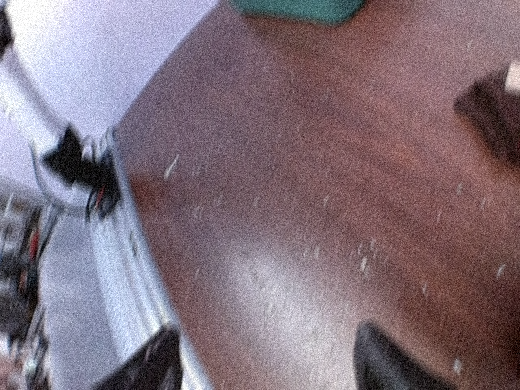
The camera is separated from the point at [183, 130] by 0.40 meters.
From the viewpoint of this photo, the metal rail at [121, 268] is 0.37 meters away.
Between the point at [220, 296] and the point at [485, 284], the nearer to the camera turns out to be the point at [485, 284].
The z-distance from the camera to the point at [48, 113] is 0.36 meters.
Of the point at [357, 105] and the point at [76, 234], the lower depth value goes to the point at [357, 105].
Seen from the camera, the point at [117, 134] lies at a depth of 0.58 meters.
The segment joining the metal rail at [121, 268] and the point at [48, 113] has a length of 0.29 meters.
